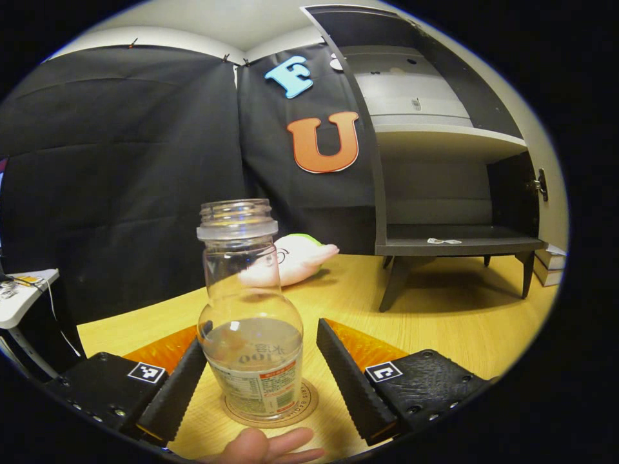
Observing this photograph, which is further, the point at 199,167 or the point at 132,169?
the point at 199,167

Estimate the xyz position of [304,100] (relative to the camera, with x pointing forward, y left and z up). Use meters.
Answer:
(0.708, -0.008, 0.630)

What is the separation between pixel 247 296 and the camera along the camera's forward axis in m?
0.09

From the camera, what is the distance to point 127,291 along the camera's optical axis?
48.2 cm

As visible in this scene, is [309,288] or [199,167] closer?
[309,288]

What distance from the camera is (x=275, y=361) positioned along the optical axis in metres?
0.09

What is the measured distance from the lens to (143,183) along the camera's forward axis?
524mm

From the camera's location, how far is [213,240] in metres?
0.08

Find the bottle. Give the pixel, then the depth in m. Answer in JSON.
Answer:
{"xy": [251, 322], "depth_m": 0.090}

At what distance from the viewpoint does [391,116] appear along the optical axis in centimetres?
43.1

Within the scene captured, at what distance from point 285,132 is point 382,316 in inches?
31.08

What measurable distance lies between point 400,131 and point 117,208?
787 mm

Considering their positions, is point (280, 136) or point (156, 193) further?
point (280, 136)

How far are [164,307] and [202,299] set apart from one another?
3.30 inches

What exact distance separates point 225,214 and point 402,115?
1.824 feet

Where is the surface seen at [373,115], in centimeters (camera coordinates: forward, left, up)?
(44.5, -18.4, 34.3)

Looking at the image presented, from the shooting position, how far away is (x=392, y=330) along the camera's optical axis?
26.0cm

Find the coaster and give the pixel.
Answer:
[304, 405]

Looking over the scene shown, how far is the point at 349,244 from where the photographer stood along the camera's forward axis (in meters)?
0.71
